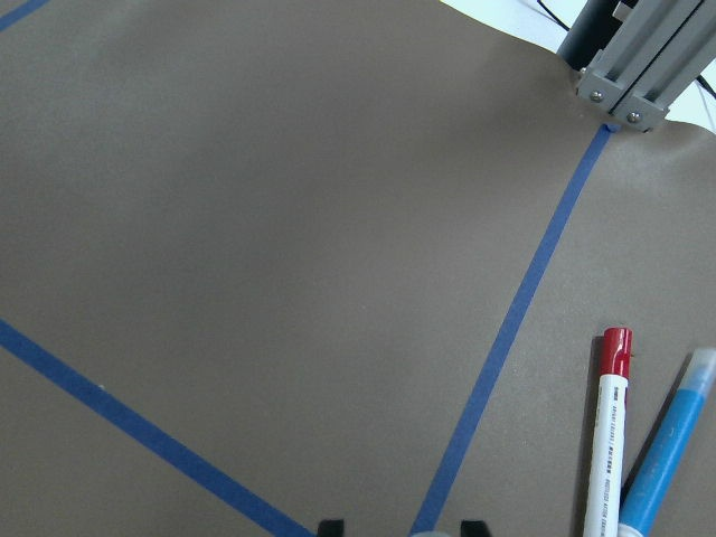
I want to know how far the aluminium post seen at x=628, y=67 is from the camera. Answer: Roughly 14.7 inches.
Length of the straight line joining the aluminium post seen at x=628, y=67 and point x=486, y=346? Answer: Roughly 9.4 inches.
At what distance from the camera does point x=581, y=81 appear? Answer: Roughly 15.8 inches.
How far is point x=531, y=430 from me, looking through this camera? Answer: Roughly 11.2 inches.
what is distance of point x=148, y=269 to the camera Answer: Roughly 11.5 inches.
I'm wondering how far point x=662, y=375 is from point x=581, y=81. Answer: Roughly 9.0 inches.
